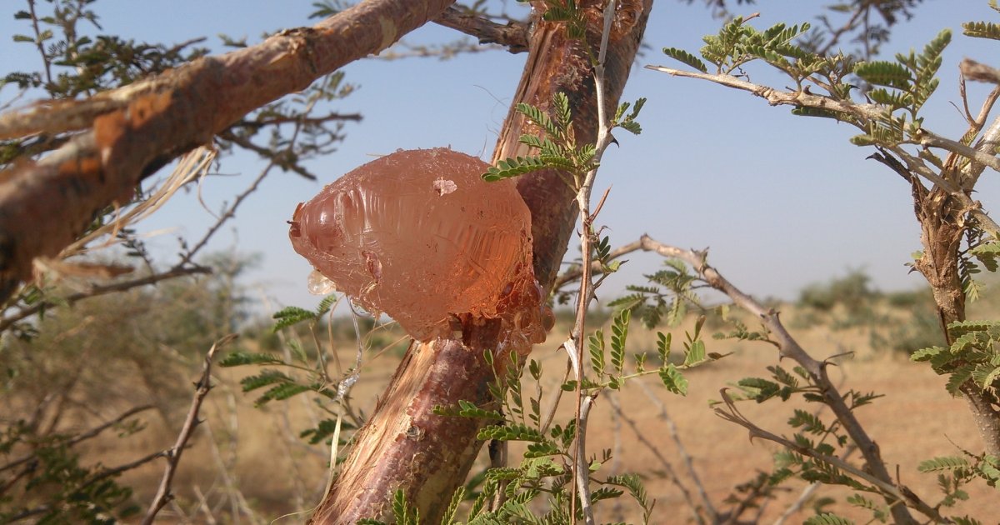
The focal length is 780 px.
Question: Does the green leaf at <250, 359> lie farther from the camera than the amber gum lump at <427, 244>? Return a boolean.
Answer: true

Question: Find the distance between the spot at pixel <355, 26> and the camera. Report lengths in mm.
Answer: 142 mm

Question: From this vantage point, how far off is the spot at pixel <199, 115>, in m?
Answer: 0.117 m

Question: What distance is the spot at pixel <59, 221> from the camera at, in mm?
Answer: 101 mm

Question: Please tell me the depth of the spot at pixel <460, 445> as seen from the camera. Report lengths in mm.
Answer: 161 mm

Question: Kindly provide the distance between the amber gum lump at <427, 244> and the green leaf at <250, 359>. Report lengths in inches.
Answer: 3.1 in

